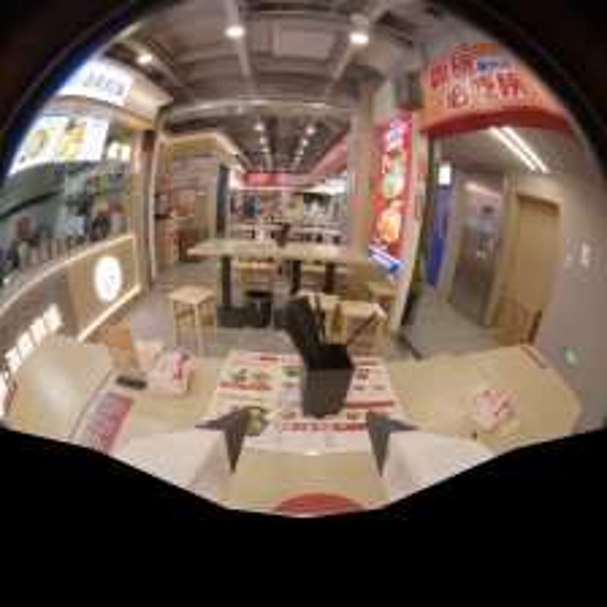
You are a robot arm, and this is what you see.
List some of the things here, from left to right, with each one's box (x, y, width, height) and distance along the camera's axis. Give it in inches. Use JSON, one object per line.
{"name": "wooden stool", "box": [168, 287, 51, 65], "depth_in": 67.1}
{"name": "wooden dining table", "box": [187, 238, 192, 90], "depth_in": 78.1}
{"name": "paper menu placemat", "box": [203, 352, 201, 101], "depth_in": 20.3}
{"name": "black trash bin", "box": [244, 290, 30, 38], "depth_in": 82.6}
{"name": "wooden stool", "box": [244, 263, 32, 30], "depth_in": 103.1}
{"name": "wooden stool", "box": [287, 290, 52, 60], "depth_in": 68.9}
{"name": "wooden stool", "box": [333, 266, 19, 32], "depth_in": 104.6}
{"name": "wooden stool", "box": [339, 301, 49, 54], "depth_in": 66.6}
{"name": "wooden stool", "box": [366, 282, 30, 43], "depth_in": 83.2}
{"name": "red illuminated menu board", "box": [369, 114, 43, 160], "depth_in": 71.3}
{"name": "metal elevator door", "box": [450, 173, 54, 152], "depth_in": 110.5}

